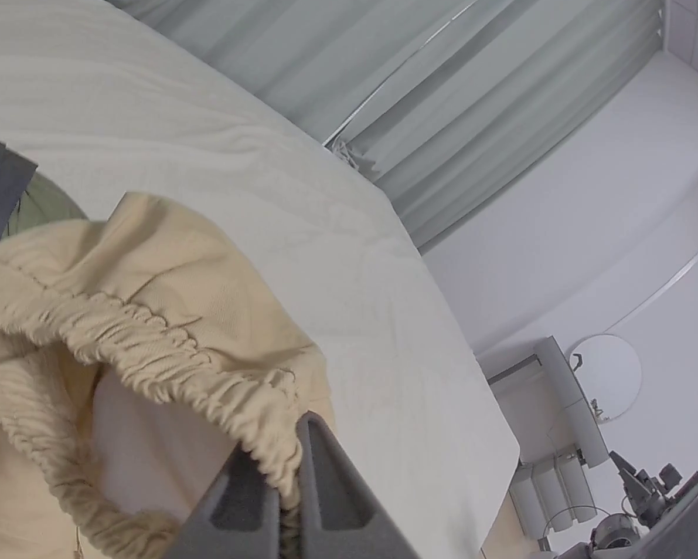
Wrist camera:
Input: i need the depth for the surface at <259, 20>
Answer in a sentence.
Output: The surface at <259, 20> lies at roughly 774 mm from the camera.
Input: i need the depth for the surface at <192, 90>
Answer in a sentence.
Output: The surface at <192, 90> lies at roughly 585 mm from the camera.
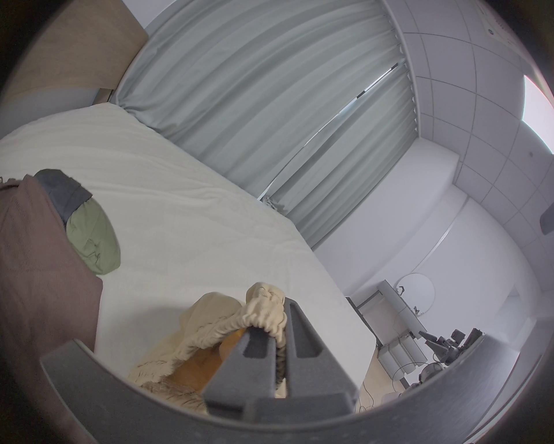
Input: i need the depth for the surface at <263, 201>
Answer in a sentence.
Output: The surface at <263, 201> lies at roughly 1471 mm from the camera.
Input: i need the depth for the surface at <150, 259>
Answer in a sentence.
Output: The surface at <150, 259> lies at roughly 251 mm from the camera.
